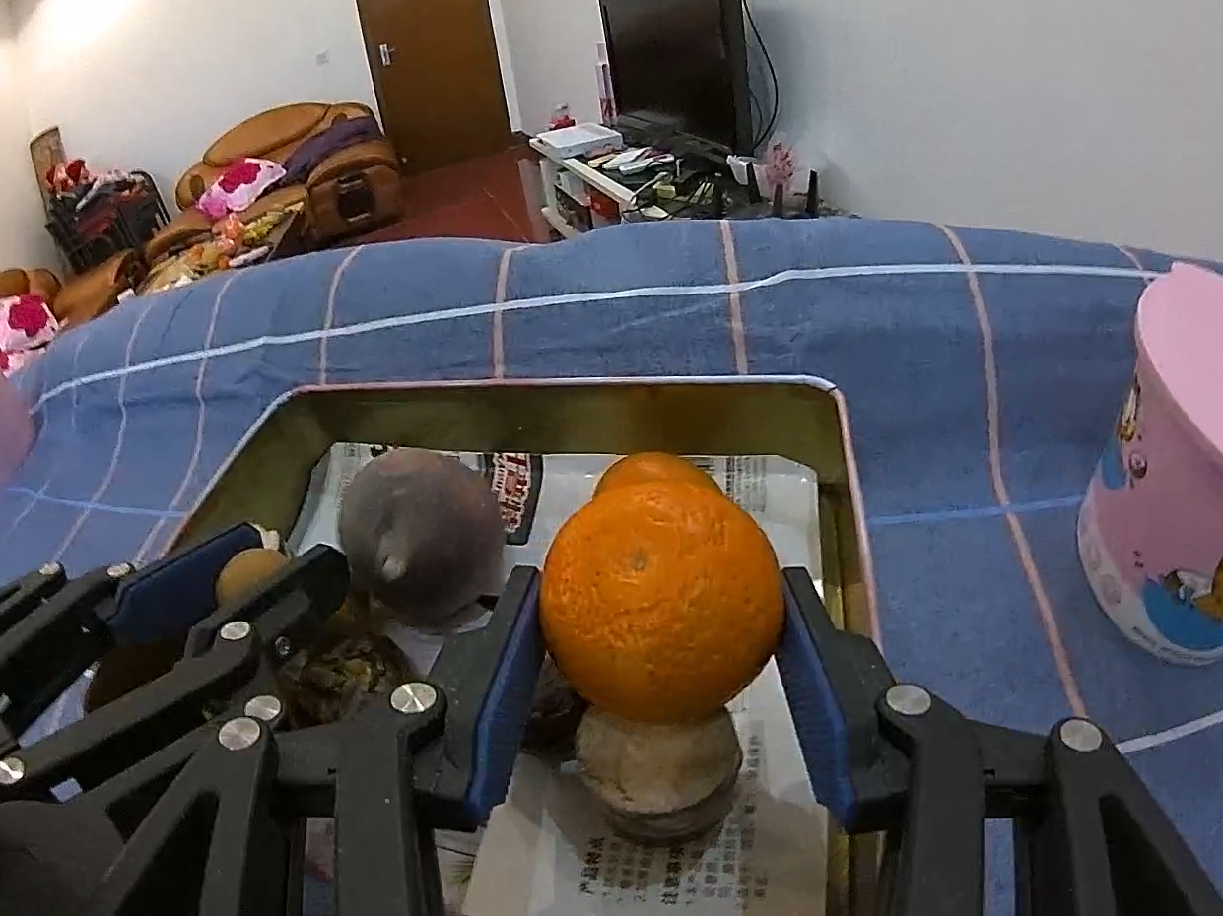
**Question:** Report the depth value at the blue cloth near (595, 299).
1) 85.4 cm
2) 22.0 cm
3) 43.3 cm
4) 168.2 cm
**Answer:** 2

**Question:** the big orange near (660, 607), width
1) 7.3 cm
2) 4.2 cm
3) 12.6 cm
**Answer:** 2

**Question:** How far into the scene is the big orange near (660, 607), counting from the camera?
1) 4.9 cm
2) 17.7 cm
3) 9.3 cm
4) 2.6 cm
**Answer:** 3

